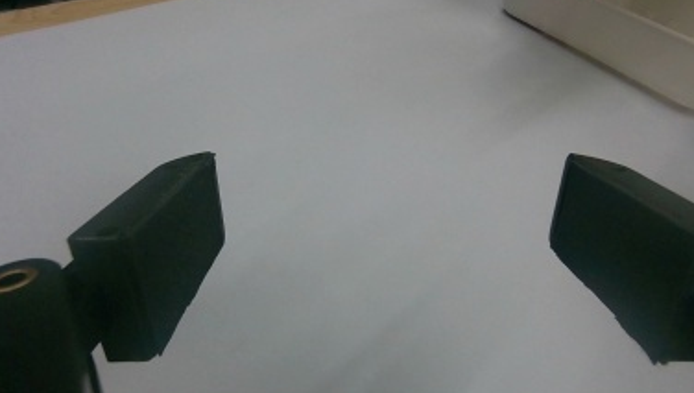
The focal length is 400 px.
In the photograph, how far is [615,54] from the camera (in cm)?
33.8

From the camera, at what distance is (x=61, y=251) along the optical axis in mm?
188

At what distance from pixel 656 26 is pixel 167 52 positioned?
14.87 inches

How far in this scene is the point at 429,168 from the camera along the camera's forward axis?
0.248 meters

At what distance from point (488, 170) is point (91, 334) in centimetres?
23.3

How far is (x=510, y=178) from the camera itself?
0.250 meters

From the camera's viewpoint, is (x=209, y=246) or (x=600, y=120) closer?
(x=209, y=246)

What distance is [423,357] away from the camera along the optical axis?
17.2cm

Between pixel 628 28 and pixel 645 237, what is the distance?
0.351 meters

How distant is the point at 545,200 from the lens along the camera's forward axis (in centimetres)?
24.2

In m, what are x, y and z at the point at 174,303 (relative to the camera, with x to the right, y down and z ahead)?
(-0.033, 0.020, 0.077)

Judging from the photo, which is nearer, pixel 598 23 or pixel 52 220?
pixel 52 220

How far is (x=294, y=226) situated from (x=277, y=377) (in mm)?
75

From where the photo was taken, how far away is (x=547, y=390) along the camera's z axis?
0.551ft

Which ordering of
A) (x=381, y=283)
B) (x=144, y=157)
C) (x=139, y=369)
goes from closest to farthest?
(x=139, y=369), (x=381, y=283), (x=144, y=157)

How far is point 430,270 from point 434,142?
9.8 centimetres

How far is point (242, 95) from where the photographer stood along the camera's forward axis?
276mm

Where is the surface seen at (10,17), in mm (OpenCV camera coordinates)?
(-273, -145, 333)

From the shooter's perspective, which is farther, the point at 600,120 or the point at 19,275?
the point at 600,120

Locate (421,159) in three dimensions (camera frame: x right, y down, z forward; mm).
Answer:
(47, -23, 253)

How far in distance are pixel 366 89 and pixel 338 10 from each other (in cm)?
12.2

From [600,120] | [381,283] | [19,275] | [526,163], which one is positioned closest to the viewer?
[19,275]

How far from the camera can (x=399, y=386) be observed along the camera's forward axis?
164mm
